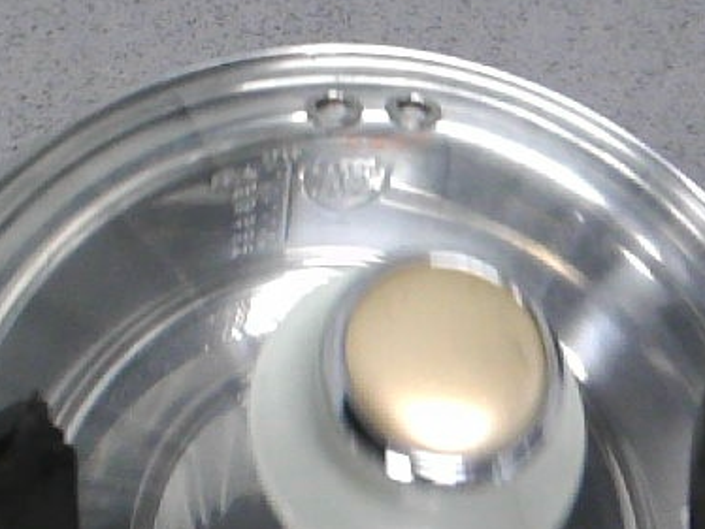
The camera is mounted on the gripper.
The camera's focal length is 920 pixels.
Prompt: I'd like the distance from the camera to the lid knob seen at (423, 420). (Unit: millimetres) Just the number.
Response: 161

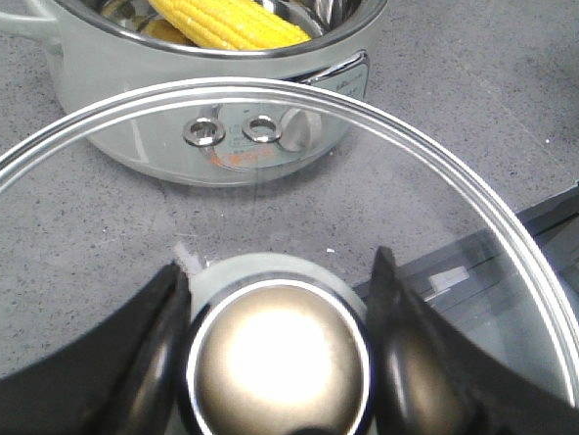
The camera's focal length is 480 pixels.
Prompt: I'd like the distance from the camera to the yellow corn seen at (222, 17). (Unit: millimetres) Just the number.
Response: 344

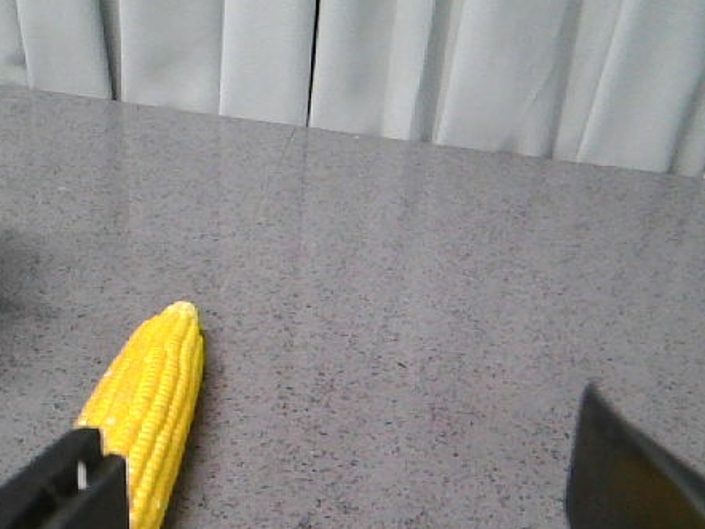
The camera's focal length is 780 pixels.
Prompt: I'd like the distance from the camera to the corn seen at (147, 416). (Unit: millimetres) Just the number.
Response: 352

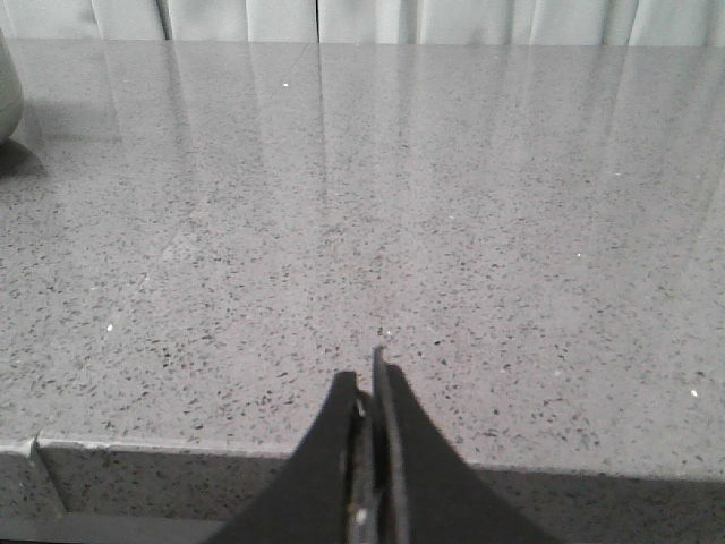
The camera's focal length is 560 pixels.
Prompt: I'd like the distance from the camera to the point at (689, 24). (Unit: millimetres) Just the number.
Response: 684

